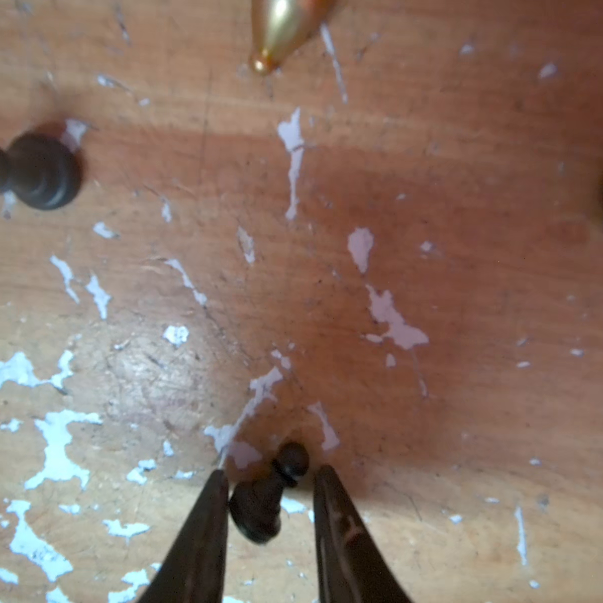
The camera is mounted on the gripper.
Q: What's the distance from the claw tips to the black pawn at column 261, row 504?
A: 0.3 inches
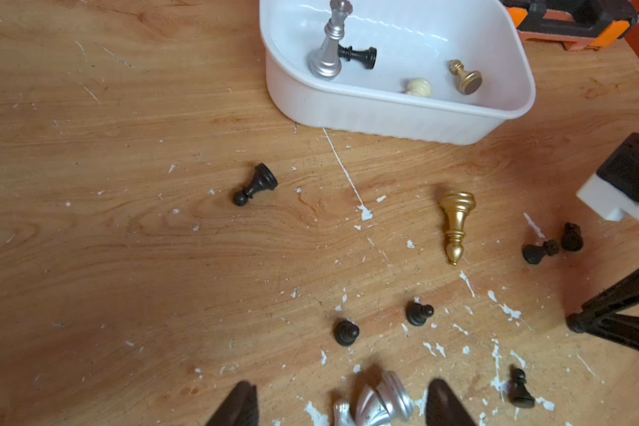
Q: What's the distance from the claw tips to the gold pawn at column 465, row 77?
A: 13.4 inches
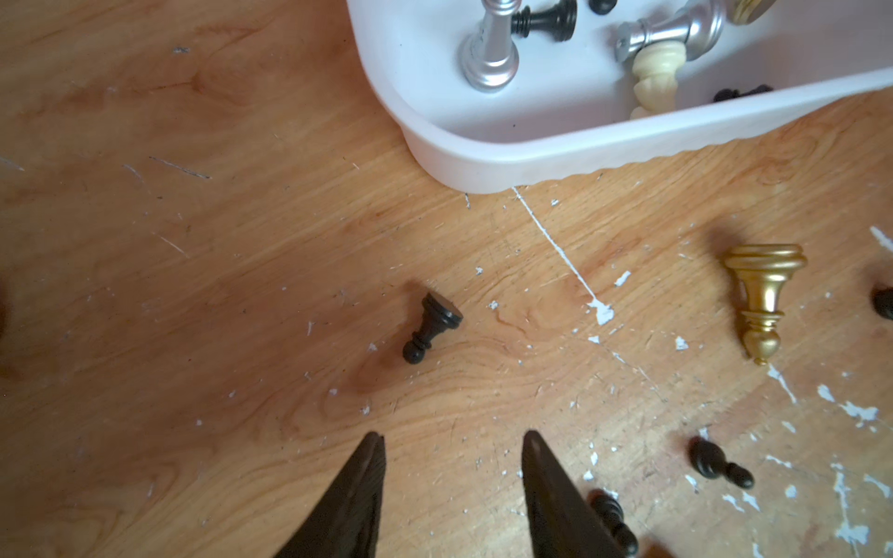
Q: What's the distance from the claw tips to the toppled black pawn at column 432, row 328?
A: 2.3 inches
